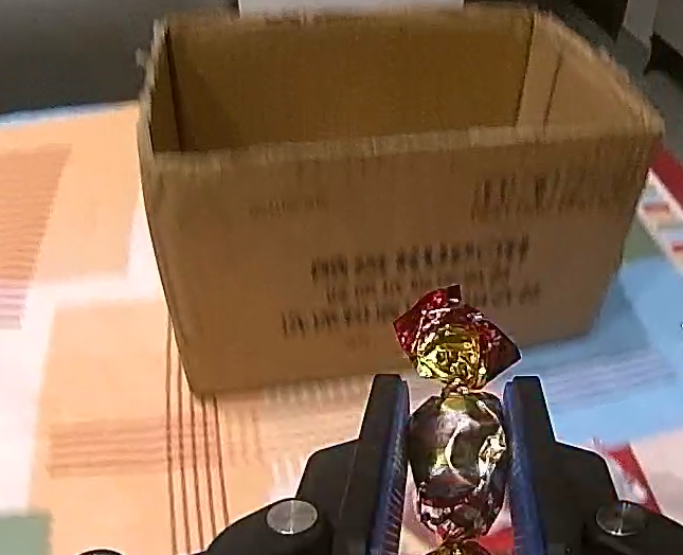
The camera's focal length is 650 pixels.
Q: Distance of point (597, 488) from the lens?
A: 85 mm.
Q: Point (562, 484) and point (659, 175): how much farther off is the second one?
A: 415 mm.
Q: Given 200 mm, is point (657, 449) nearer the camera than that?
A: No.
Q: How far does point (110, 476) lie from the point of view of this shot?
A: 307 mm.
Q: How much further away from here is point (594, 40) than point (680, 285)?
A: 2131 mm.
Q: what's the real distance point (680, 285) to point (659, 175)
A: 139 mm.
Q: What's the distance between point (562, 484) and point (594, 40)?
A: 2868 mm.
